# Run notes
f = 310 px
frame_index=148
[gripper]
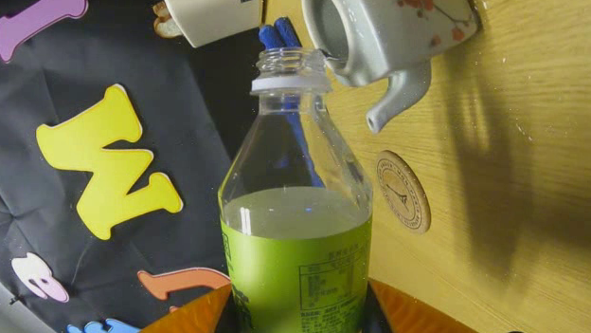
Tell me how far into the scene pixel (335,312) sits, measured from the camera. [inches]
about 3.9 inches
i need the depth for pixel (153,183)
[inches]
about 22.8 inches
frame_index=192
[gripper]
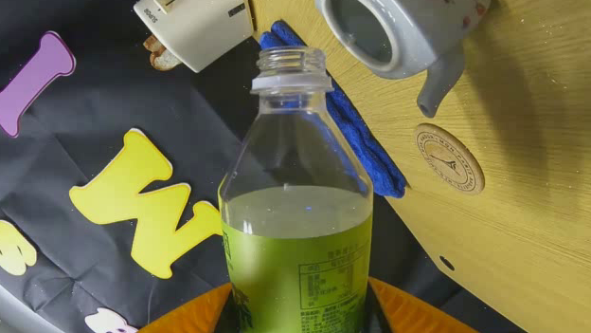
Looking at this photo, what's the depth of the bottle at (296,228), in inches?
about 3.6 inches
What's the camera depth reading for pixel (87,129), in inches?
about 21.2 inches
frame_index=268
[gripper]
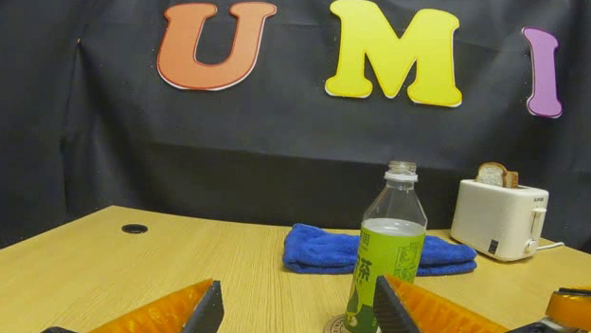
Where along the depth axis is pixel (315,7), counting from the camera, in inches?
about 23.5 inches
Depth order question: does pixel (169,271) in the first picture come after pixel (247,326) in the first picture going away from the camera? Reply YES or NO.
YES
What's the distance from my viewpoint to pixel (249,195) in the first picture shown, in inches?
about 3.8 inches
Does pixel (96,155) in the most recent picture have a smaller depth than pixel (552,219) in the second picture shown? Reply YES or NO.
NO
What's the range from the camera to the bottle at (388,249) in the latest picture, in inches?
about 8.8 inches
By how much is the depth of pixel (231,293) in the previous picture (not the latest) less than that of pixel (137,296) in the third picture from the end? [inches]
21.3 inches
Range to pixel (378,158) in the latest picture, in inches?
about 23.6 inches
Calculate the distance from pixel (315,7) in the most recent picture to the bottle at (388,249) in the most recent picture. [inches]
about 24.0 inches
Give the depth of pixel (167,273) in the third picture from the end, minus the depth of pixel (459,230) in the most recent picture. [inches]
3.8 inches
